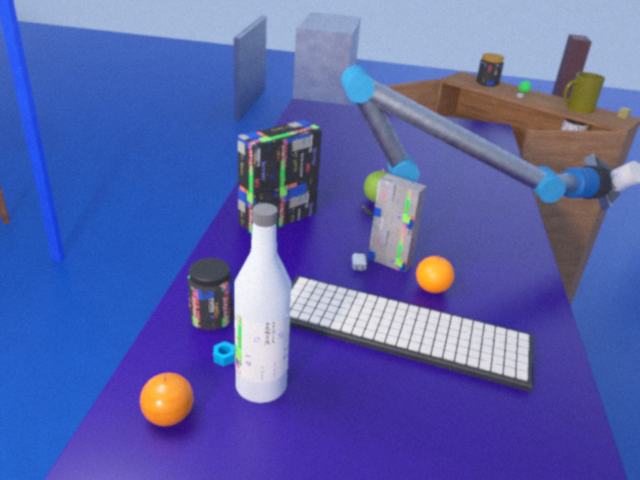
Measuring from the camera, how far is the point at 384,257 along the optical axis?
1.16 metres

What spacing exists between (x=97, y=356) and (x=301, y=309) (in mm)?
1207

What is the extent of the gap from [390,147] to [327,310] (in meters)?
0.34

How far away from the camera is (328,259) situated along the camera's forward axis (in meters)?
1.17

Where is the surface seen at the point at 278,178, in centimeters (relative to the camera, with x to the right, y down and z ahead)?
(-8.6, -12.7, 120.1)

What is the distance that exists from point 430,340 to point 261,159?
0.48 metres

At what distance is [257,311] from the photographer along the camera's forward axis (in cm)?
75.7

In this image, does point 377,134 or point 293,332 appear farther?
point 377,134

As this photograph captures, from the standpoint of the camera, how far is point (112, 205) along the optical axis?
2795 millimetres

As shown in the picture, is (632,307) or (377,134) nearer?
(377,134)

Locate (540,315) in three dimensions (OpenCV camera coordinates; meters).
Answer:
(0.404, 0.138, 1.066)

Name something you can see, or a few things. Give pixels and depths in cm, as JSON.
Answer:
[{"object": "keyboard", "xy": [414, 332], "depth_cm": 97.6}, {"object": "box", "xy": [279, 171], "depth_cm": 119.4}]

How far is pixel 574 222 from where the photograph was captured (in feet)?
6.30

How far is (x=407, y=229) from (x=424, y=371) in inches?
11.48

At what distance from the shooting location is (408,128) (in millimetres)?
1827

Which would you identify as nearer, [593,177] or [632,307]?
[593,177]

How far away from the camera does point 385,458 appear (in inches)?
30.70

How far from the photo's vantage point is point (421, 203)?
3.583 ft
